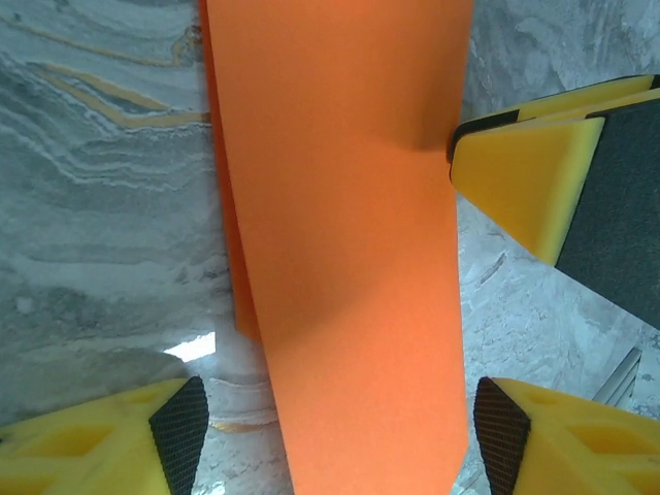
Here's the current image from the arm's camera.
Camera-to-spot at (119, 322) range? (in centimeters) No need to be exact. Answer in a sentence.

The spot at (119, 322) is at a depth of 8 centimetres.

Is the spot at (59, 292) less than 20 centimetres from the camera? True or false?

true

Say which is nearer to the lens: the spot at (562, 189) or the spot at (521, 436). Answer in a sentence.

Of the spot at (562, 189) and the spot at (521, 436), the camera is closer to the spot at (521, 436).

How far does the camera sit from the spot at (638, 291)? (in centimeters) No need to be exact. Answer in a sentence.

The depth at the spot at (638, 291) is 9 centimetres.

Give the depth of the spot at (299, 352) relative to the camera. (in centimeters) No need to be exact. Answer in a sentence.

Measured from the camera, the spot at (299, 352) is 11 centimetres away.

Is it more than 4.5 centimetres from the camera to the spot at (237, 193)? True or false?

true

